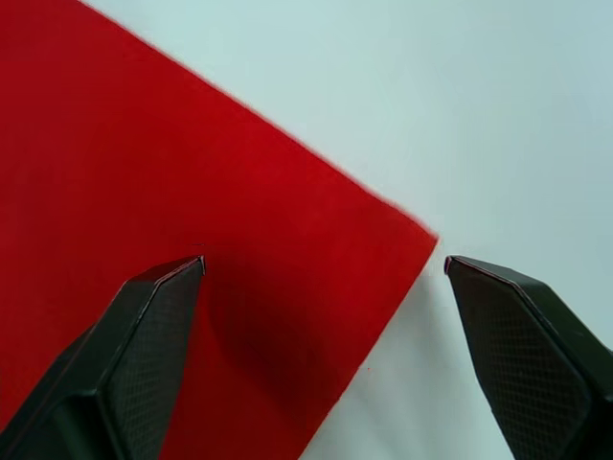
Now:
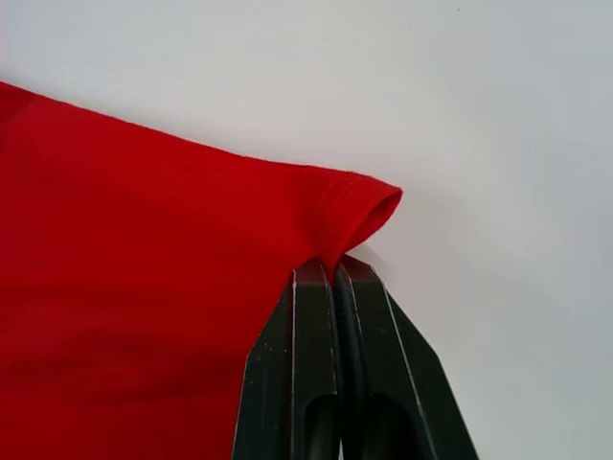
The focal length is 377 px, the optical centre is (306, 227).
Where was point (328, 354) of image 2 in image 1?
on the gripper
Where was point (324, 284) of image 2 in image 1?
on the gripper
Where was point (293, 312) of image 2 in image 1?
on the gripper
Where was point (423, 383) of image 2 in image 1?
on the gripper
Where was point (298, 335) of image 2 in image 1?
on the gripper
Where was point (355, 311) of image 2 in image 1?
on the gripper
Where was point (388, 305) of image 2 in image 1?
on the gripper
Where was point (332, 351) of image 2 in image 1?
on the gripper
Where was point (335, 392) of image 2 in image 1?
on the gripper
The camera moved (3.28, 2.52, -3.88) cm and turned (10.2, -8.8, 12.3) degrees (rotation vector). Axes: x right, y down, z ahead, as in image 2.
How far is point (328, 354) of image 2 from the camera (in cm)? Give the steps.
Match in image 1: it moves with the camera, so can't triangulate
Depth ~ 6.0 cm
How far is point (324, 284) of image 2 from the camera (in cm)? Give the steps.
Match in image 1: it moves with the camera, so can't triangulate
Depth ~ 7.4 cm
